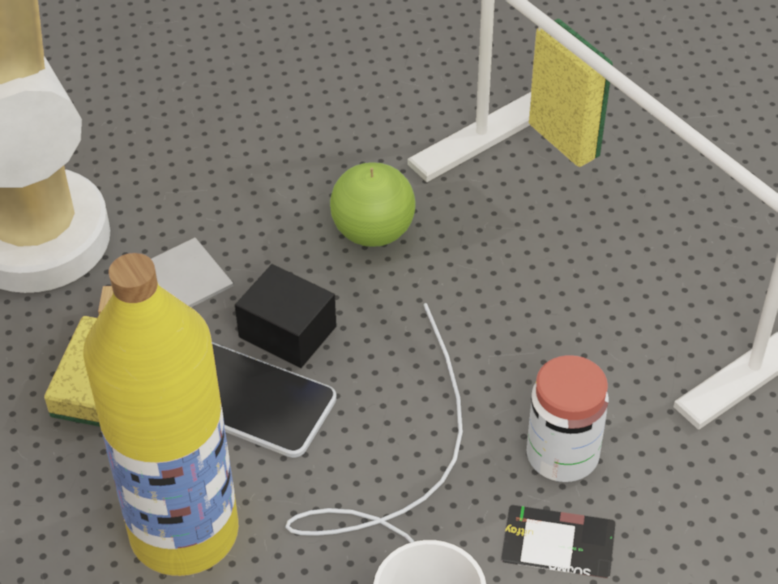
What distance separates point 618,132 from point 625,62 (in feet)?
0.351

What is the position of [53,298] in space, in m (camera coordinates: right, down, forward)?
(-0.303, 0.005, 1.414)

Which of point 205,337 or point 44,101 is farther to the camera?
point 44,101

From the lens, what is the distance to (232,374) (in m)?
1.344

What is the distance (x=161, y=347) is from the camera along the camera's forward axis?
104.0cm

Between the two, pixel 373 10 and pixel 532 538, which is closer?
pixel 532 538

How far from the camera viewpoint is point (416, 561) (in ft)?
3.742

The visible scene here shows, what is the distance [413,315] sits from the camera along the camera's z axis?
4.582ft

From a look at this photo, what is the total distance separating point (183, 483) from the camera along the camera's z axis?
1.132m

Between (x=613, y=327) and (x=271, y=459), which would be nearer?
(x=271, y=459)

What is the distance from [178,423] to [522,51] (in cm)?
70.7

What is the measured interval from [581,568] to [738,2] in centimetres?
73.2

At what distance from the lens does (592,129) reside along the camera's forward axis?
138.5 centimetres

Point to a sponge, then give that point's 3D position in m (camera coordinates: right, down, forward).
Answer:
(568, 98), at (0.158, -0.170, 1.375)

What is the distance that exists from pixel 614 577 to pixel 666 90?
575mm

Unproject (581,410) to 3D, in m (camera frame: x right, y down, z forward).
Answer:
(0.148, 0.092, 1.204)

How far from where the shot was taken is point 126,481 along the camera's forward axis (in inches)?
44.86

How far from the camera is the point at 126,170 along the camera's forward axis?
1520mm
